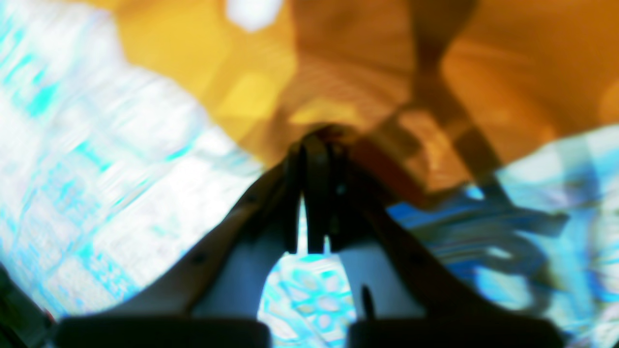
From the lens, point (x=311, y=44) is about 104 millimetres away.
The camera sees point (x=51, y=187) at a depth of 272 millimetres.
Measured from the camera, the farther of point (x=234, y=112) and point (x=580, y=37) is point (x=234, y=112).
The depth of point (x=359, y=122) is 112 millimetres.
Between point (x=537, y=219) and point (x=162, y=71), the object deeper in the scene is point (x=162, y=71).
Straight-line distance, point (x=51, y=187) to point (x=580, y=37): 409 millimetres.
